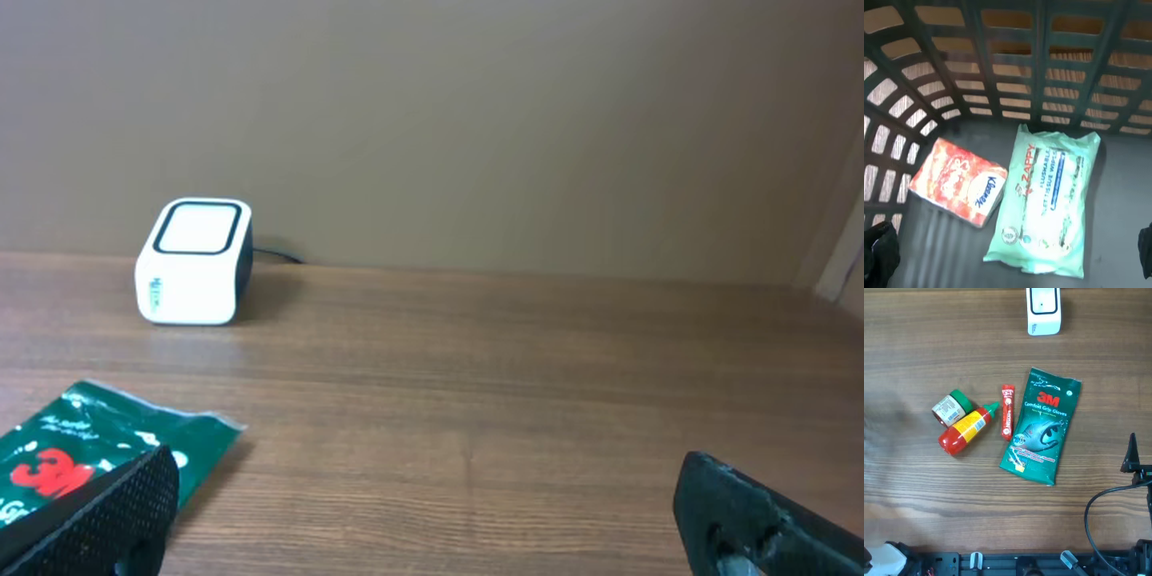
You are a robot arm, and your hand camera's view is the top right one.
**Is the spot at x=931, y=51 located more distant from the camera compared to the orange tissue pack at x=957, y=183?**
Nope.

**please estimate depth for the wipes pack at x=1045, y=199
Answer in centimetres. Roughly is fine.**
22 centimetres.

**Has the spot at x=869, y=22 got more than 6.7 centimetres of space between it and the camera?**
Yep.

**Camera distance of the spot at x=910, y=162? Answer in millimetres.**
244 millimetres.

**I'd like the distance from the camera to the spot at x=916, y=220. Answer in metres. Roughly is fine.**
0.25 metres.

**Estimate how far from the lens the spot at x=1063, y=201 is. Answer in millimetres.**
220 millimetres.

